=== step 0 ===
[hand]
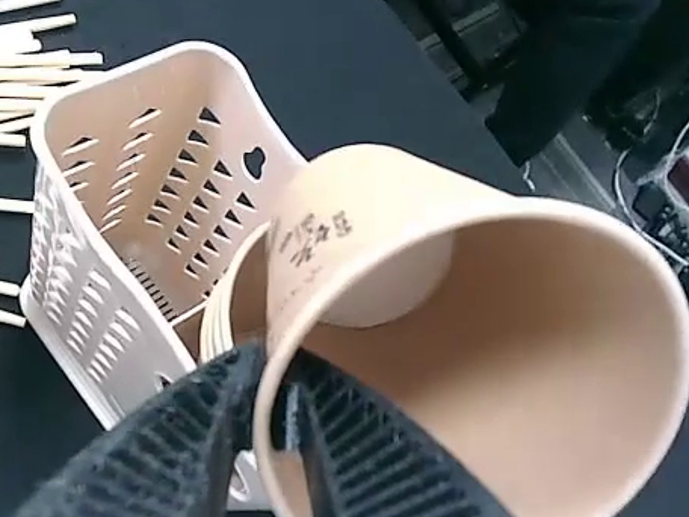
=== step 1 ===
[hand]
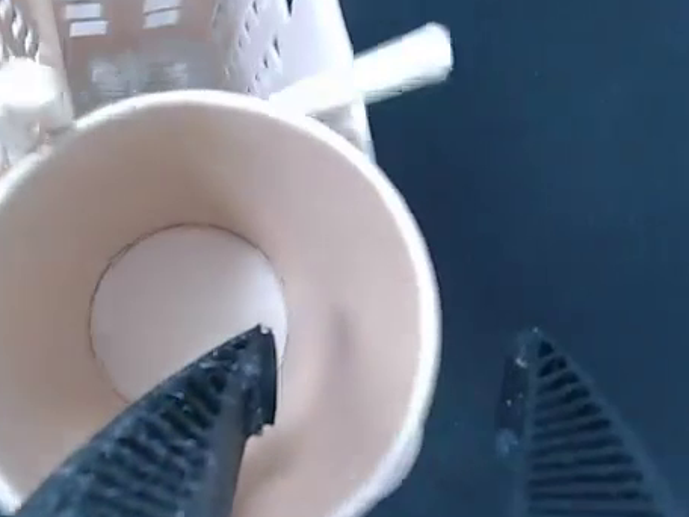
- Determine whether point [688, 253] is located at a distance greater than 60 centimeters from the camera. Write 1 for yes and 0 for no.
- 0
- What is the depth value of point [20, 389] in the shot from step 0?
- That's 31.1 centimeters.
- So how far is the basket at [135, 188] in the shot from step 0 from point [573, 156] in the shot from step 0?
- My estimate is 161.5 centimeters.
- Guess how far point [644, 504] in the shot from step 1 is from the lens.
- That's 8.8 centimeters.
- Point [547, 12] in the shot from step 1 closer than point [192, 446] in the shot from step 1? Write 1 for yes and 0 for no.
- 0
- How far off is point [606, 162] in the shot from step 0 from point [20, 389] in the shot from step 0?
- roughly 173.5 centimeters
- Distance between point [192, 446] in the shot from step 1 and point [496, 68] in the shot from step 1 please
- About 27.4 centimeters.
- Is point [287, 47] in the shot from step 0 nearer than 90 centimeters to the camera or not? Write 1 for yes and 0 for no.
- 1
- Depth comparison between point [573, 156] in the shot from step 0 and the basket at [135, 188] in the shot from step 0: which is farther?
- Point [573, 156] in the shot from step 0 is the more distant one.
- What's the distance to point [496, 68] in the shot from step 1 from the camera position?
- About 32.8 centimeters from the camera.
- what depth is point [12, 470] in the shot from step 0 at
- Approximately 30.0 centimeters.
